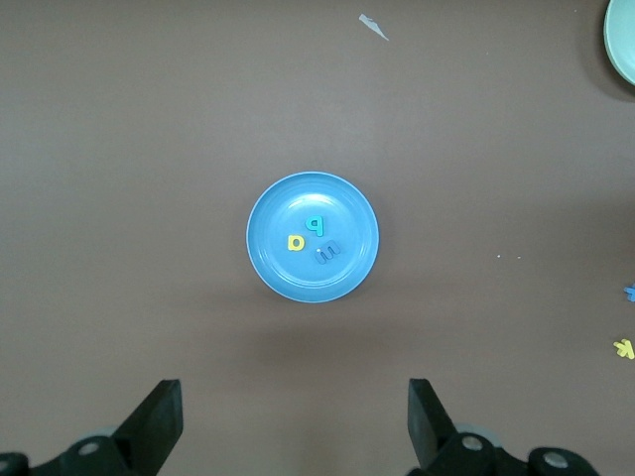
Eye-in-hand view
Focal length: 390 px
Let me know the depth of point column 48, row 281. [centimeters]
About 61.2 centimeters.
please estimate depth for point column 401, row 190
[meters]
About 0.593 meters.
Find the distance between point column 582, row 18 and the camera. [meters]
About 0.562 meters.
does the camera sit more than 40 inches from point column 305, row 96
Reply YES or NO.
NO.
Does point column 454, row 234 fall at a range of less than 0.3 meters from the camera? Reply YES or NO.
NO.
